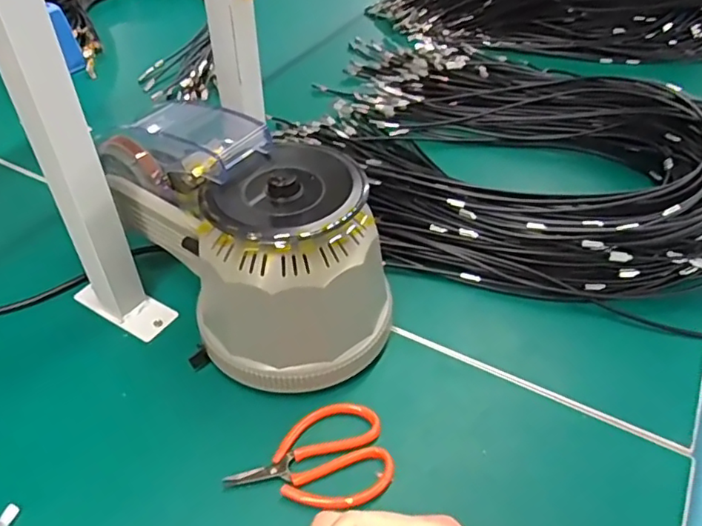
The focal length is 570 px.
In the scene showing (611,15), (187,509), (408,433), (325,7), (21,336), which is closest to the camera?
(187,509)

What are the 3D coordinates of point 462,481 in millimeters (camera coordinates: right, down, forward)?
(79, 155, 411)

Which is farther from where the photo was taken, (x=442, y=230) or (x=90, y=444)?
(x=442, y=230)

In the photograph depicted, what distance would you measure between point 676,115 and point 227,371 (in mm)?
529

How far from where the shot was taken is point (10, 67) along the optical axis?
34.5 centimetres

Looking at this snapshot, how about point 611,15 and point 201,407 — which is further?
point 611,15

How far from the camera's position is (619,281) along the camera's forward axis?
0.516 metres

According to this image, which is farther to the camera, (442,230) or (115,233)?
(442,230)

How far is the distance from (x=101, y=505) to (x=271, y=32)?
1561 millimetres

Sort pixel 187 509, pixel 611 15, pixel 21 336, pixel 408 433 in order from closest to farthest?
pixel 187 509 < pixel 408 433 < pixel 21 336 < pixel 611 15

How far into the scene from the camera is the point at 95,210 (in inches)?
16.89

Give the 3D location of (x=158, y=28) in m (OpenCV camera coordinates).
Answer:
(-0.357, -0.434, 1.049)

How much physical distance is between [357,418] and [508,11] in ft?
2.591

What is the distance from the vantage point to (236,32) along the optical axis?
1.622 feet

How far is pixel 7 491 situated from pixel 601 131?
69.2 centimetres

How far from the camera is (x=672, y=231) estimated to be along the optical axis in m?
0.497

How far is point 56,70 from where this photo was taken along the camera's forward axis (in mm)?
363

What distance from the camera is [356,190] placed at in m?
0.405

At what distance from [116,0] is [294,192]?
0.976 meters

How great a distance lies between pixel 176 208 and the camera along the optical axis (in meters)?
0.468

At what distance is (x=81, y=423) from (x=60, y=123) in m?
0.223

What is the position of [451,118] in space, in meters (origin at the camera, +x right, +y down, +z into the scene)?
(0.132, -0.190, 0.765)

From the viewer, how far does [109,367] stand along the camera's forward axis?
0.471m
